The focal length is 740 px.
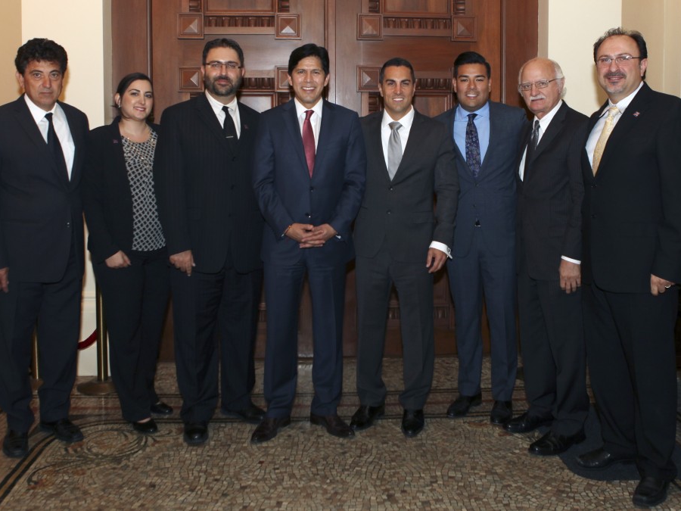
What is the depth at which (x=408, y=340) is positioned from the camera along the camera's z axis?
3649mm

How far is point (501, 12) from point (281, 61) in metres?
1.49

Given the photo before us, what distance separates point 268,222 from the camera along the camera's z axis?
3.45 metres

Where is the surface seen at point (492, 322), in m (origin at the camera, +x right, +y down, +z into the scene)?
(0.78, 0.34, 3.80)

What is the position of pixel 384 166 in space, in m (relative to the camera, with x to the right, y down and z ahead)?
(0.21, -0.43, 3.58)

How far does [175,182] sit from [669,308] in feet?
7.07

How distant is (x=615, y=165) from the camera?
2.88 m

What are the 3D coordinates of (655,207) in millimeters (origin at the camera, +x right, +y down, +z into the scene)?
(1190, -183, 2819)

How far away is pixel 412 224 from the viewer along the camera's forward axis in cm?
355

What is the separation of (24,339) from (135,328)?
0.51m

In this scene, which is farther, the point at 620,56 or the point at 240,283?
the point at 240,283

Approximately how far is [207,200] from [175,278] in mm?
428

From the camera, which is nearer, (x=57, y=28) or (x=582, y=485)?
(x=582, y=485)

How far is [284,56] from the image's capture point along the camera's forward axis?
4876 mm

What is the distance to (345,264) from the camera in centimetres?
361

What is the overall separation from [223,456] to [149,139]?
1.56 m

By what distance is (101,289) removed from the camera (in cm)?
374

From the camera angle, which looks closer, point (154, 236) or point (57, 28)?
point (154, 236)

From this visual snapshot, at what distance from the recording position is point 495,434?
3.60m

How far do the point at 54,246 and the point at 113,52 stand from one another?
185 cm

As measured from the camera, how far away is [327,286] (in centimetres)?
353

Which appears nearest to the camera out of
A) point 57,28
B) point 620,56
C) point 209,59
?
point 620,56

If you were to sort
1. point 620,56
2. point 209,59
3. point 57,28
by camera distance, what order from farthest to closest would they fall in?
1. point 57,28
2. point 209,59
3. point 620,56
